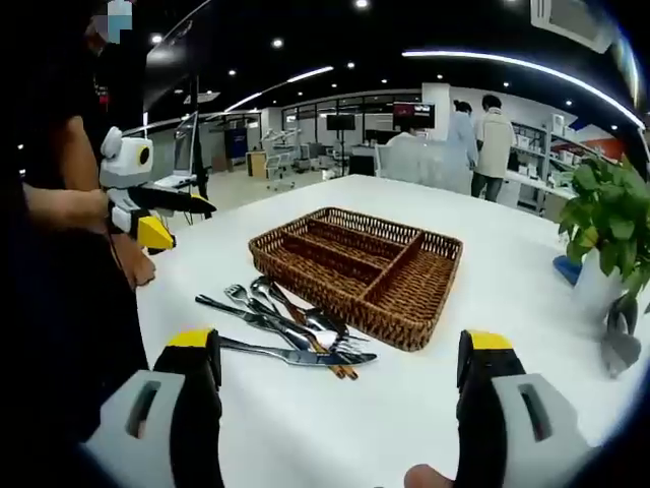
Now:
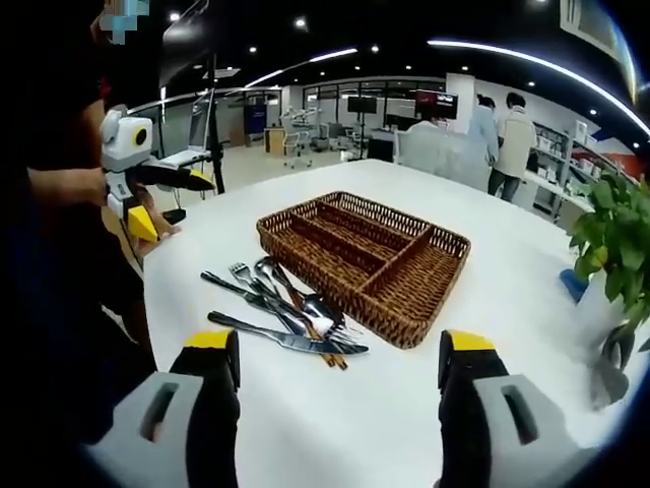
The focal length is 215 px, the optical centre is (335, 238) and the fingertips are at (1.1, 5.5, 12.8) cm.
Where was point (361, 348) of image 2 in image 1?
[368, 357]
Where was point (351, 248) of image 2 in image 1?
[346, 260]
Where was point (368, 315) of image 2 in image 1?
[371, 323]
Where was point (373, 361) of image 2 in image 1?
[382, 367]
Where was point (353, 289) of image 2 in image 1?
[354, 298]
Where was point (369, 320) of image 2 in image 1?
[373, 328]
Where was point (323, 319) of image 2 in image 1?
[326, 332]
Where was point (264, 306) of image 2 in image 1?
[264, 325]
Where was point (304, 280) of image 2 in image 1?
[302, 296]
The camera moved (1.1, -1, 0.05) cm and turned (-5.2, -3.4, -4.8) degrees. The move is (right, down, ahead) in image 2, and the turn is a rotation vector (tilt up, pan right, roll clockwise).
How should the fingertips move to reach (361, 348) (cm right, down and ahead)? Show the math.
In image 1: (368, 357)
Lens distortion: too large to triangulate
Depth by eye ≈ 23.9 cm
Right of the camera ≈ 3.2 cm
Down from the camera ≈ 13.6 cm
From the fingertips = (right, down, depth) - fingertips = (3.2, 13.6, 23.9) - (1.1, 5.5, 12.8) = (2.1, 8.1, 11.1) cm
Between the fingers? no
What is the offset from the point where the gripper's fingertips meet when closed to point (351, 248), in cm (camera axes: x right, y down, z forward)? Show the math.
In image 1: (346, 260)
Lens distortion: small
With the camera's turn undone = (346, 260) rotated by (5.2, 3.4, 4.8) degrees = (358, 242)
Shift in x = 358 - 351 = 7 px, too small to triangulate
Depth by eye ≈ 36.5 cm
Right of the camera = (x - centre x) · depth / focal length = (351 - 335) · 36.5 / 215 = 2.7 cm
Down from the camera = (y - centre y) · depth / focal length = (248 - 238) · 36.5 / 215 = 1.7 cm
From the fingertips = (right, down, depth) - fingertips = (2.7, 1.7, 36.5) - (1.1, 5.5, 12.8) = (1.6, -3.8, 23.7) cm
Between the fingers? no
